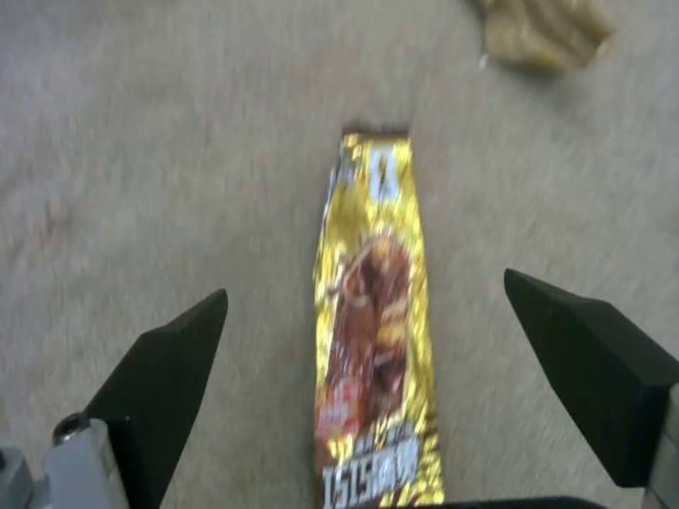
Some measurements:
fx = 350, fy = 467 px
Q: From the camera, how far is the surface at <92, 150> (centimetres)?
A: I'd say 22.4 cm.
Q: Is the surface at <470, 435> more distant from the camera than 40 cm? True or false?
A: False
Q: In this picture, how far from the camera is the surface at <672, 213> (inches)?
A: I'd say 10.5 in.
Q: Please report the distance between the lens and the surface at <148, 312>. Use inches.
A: Roughly 7.9 in from the viewpoint.
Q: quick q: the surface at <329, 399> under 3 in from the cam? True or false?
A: False
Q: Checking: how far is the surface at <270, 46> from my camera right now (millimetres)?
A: 265 mm.
